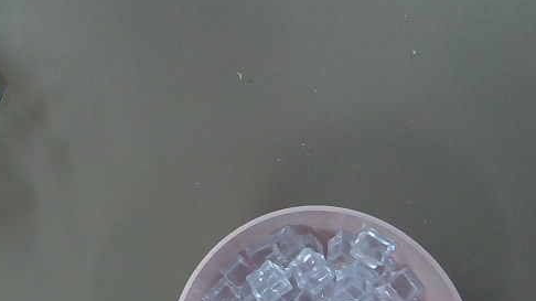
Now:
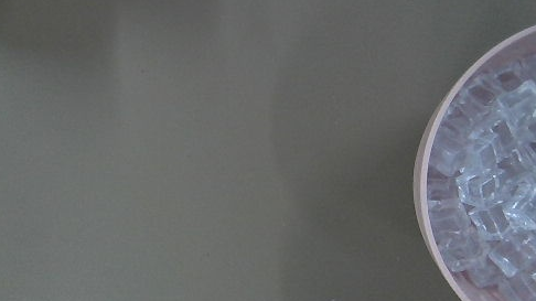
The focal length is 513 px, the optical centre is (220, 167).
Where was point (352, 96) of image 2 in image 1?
[159, 275]
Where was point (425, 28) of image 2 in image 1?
[211, 207]
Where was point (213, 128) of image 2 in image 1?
out of view
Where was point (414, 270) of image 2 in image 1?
out of view
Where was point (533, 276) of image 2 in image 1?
out of view
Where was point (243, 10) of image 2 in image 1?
[58, 214]
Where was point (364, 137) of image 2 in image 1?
out of view
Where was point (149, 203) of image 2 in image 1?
out of view
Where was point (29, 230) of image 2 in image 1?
out of view
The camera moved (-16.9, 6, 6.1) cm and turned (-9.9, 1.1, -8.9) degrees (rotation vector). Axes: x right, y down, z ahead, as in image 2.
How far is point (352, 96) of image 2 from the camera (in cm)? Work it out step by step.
Same point in image 1: (159, 275)
Lens distortion: small
Corrected for the turn = (159, 275) rotated by (9.9, -1.1, 8.9) degrees = (141, 174)
Shift in x = 141 − 352 = -211 px
Pixels from centre = 141 − 220 = -79 px
Depth = (focal length × move right − pixels from centre × move ahead) / shift = (513 × (-16.9) − (-79) × 6.1) / (-211) = (-8669.7 − (-481.9)) / (-211) = -8187.8 / (-211) = 38.8 cm
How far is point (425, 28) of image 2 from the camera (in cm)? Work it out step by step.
Same point in image 1: (211, 207)
Lens distortion: small
Corrected for the turn = (211, 207) rotated by (9.9, -1.1, 8.9) degrees = (202, 116)
Shift in x = 202 − 425 = -223 px
Pixels from centre = 202 − 220 = -18 px
Depth = (focal length × move right − pixels from centre × move ahead) / shift = (513 × (-16.9) − (-18) × 6.1) / (-223) = (-8669.7 − (-109.8)) / (-223) = -8559.9 / (-223) = 38.4 cm
